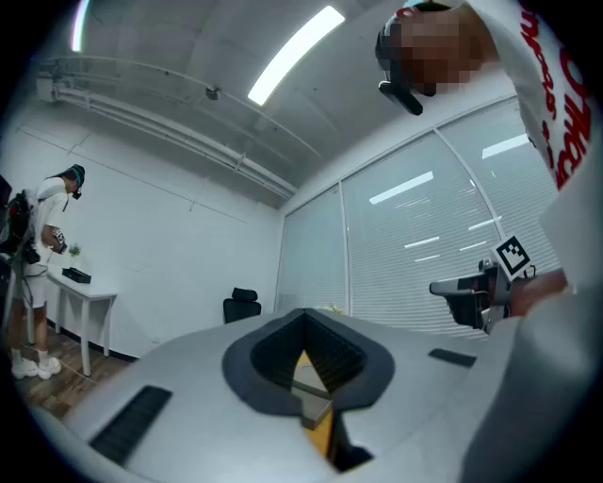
The camera sees the spot at pixel (254, 149) at a depth of 7.9 ft.
The spot at pixel (302, 202) sits 6.7 ft from the camera.
When the spot at pixel (213, 291) and the spot at pixel (410, 127) are compared by distance to the camera, the closer is the spot at pixel (410, 127).
The distance between the camera and the spot at pixel (205, 142) comes out to 4.7 ft.
The estimated depth of the spot at pixel (285, 306) from the camera is 5.5 ft.
